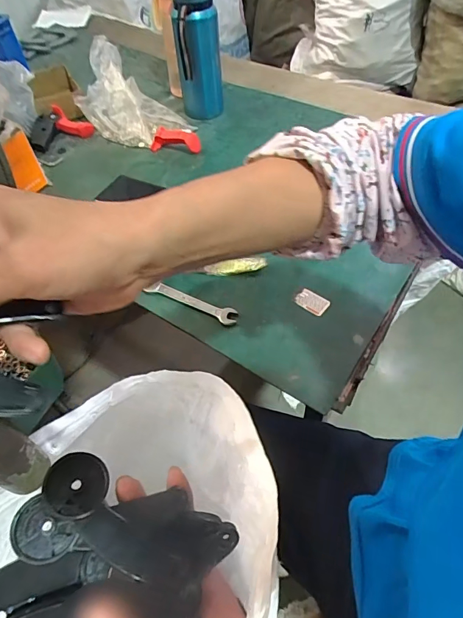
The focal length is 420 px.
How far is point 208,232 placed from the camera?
235mm

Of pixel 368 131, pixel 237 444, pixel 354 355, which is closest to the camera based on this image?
pixel 368 131

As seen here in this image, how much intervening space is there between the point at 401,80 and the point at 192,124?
97.6cm

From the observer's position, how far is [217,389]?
0.45m

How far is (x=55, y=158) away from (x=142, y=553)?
0.64 m

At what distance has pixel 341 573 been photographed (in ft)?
1.52

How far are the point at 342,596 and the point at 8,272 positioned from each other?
468 millimetres

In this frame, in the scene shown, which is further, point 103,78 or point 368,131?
point 103,78

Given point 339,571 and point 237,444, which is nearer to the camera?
point 237,444

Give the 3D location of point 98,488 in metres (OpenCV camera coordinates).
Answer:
(-0.073, 0.099, 0.234)

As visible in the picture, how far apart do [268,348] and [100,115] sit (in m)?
0.50

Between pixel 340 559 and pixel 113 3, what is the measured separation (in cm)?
124.1

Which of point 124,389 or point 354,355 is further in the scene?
point 354,355

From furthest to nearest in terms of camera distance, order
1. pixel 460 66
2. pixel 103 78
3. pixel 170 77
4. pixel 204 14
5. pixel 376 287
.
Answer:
1. pixel 460 66
2. pixel 170 77
3. pixel 103 78
4. pixel 204 14
5. pixel 376 287

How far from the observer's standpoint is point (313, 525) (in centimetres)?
49.5

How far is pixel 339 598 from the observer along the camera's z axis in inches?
17.64

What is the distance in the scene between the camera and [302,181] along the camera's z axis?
0.27 meters

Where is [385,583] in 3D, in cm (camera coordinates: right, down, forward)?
(13.1, 23.3, 35.8)

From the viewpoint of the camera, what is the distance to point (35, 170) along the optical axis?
607mm

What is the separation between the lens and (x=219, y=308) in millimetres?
524

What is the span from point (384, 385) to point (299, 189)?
44.23 inches

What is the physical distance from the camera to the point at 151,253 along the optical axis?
0.22m

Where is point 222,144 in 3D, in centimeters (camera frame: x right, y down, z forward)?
(-1.7, -29.0, 74.3)
